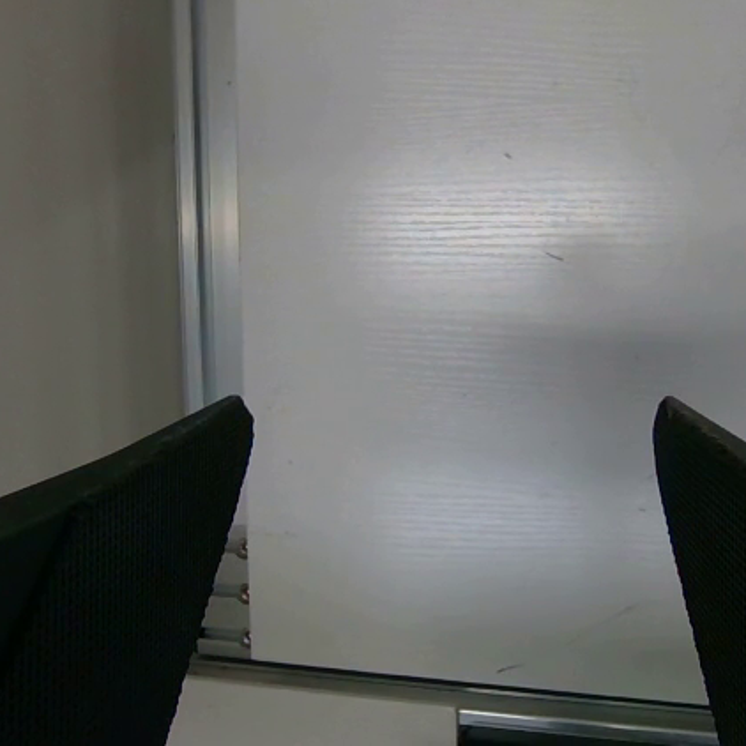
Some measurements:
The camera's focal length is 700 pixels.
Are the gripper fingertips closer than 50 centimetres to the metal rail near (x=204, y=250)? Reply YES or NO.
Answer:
YES
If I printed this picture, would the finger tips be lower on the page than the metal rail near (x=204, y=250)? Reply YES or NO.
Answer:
YES
